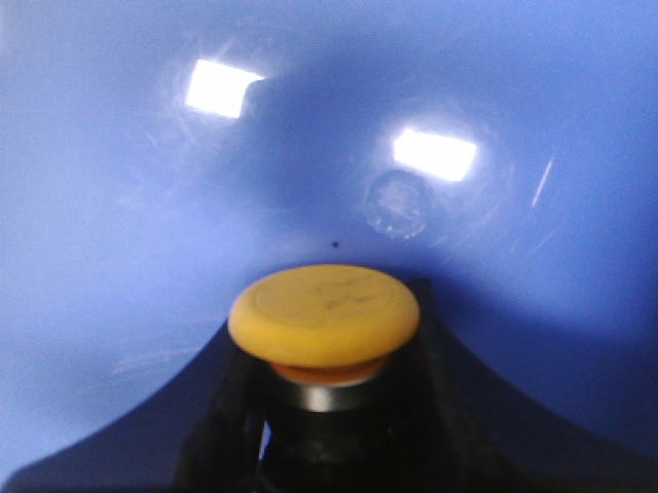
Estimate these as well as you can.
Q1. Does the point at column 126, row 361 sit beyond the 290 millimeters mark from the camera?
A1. no

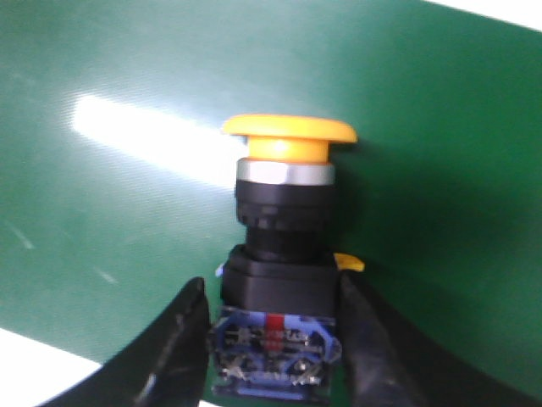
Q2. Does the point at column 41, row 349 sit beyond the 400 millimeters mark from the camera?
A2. no

